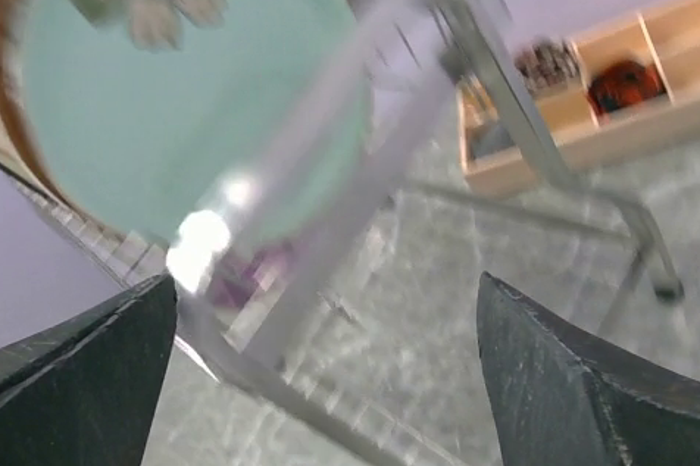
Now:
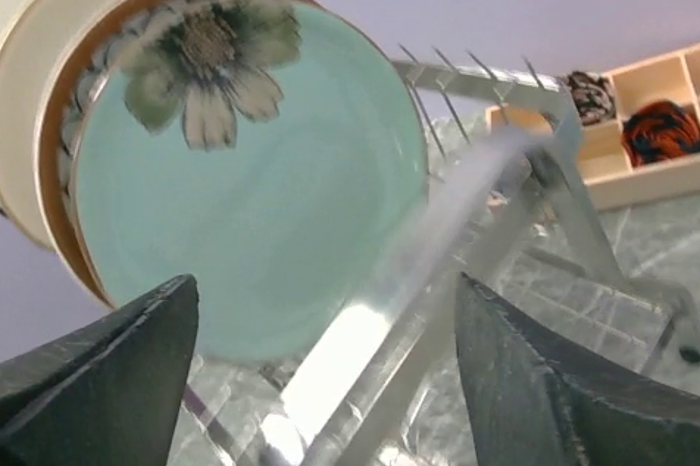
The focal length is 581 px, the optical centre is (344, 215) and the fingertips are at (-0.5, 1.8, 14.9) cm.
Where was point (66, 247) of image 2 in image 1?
[14, 135]
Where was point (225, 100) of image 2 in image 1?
[171, 5]
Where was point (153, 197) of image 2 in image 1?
[100, 92]
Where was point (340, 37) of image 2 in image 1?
out of view
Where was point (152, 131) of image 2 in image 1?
[96, 25]
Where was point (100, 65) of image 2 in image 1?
out of view
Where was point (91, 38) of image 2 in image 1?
out of view
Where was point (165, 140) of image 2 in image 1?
[110, 36]
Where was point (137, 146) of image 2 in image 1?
[81, 38]
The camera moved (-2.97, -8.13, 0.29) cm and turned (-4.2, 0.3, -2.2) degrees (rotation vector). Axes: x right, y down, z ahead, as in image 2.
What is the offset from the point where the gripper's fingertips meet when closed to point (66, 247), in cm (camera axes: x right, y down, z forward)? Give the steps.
Match in image 1: (14, 135)
Lens distortion: small
With the camera's turn undone = (14, 135) rotated by (4.2, -0.3, 2.2) degrees = (10, 78)
Disparity in y = 78 - 247 = -169 px
Pixels from centre = 78 - 215 = -137 px
Depth = (focal length × move down - pixels from centre × move ahead) / disparity = (581 × (-8.13) - (-137) × 0.29) / (-169) = (-4723.53 - (-39.73)) / (-169) = -4683.8 / (-169) = 27.7 cm
Right of the camera = (x - centre x) × depth / focal length = (66 - 344) × 27.7 / 581 = -13.3 cm
Down from the camera = (y - centre y) × depth / focal length = (247 - 215) × 27.7 / 581 = 1.5 cm
From the fingertips = (right, down, depth) - fingertips = (-13.3, 1.5, 27.7) - (-0.5, 1.8, 14.9) = (-12.8, -0.3, 12.8) cm
Would the fingertips close on that exact spot? no
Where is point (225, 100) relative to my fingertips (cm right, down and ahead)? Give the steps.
Match in image 1: (171, 5)
Lens distortion: small
With the camera's turn undone = (171, 5) rotated by (4.2, -0.3, 2.2) degrees = (172, -52)
Disparity in y = -52 - 100 = -152 px
Pixels from centre = -52 - 215 = -267 px
Depth = (focal length × move down - pixels from centre × move ahead) / disparity = (581 × (-8.13) - (-267) × 0.29) / (-152) = (-4723.53 - (-77.43)) / (-152) = -4646.1 / (-152) = 30.6 cm
Right of the camera = (x - centre x) × depth / focal length = (225 - 344) × 30.6 / 581 = -6.3 cm
Down from the camera = (y - centre y) × depth / focal length = (100 - 215) × 30.6 / 581 = -6.1 cm
From the fingertips = (right, down, depth) - fingertips = (-6.3, -6.1, 30.6) - (-0.5, 1.8, 14.9) = (-5.8, -7.9, 15.7) cm
Would the fingertips close on that exact spot? no
